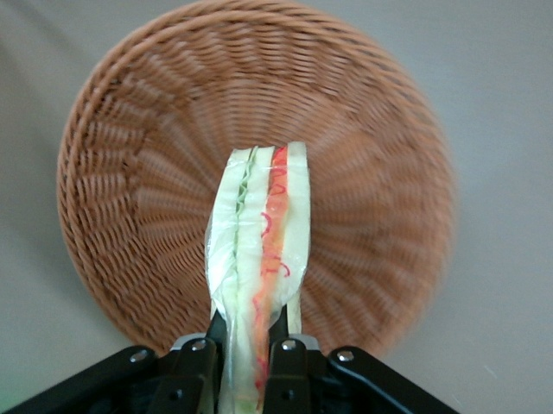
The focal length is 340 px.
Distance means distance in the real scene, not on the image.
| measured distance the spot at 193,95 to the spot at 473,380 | 35.3 cm |
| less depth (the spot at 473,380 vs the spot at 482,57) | the spot at 482,57 |
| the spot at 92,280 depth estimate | 26.9 cm |
